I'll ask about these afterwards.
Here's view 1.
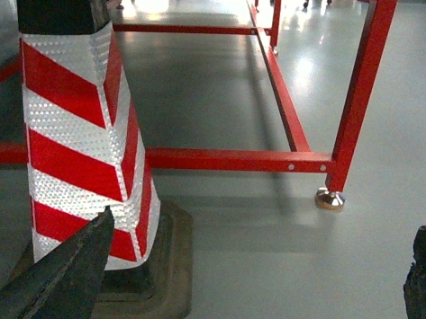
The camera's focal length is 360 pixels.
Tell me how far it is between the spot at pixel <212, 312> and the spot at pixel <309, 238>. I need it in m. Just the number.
0.301
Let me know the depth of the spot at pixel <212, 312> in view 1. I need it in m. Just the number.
0.699
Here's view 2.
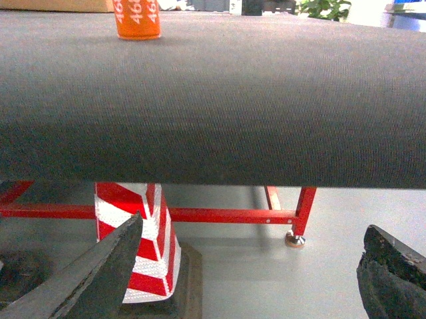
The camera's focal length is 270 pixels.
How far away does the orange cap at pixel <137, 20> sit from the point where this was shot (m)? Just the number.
0.275
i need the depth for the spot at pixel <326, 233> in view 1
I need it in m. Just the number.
0.873
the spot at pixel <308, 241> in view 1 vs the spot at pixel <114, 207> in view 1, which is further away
spot at pixel <308, 241> in view 1
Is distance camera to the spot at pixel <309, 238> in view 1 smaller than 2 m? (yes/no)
Yes.
